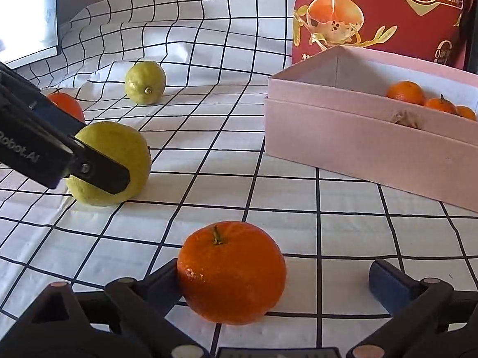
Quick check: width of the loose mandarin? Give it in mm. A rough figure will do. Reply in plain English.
The loose mandarin: about 43 millimetres.
